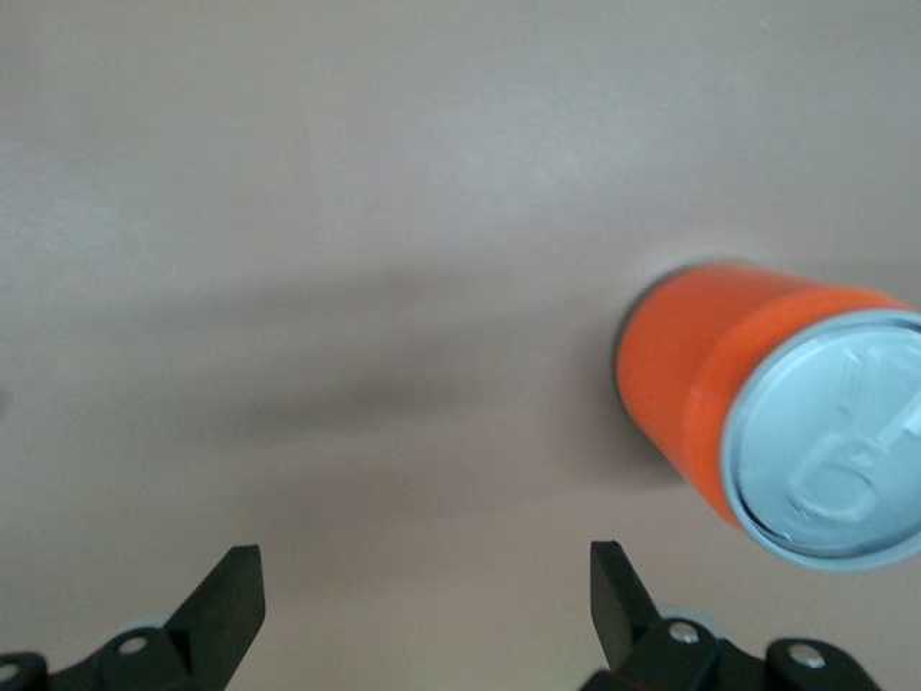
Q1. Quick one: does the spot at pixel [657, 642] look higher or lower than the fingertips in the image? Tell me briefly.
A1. In the image, the spot at pixel [657, 642] appears lower than the fingertips.

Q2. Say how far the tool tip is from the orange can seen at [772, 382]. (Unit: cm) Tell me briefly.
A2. About 27.8 centimeters.

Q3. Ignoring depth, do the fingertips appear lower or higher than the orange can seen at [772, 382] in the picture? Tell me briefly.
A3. The fingertips are lower in the picture.

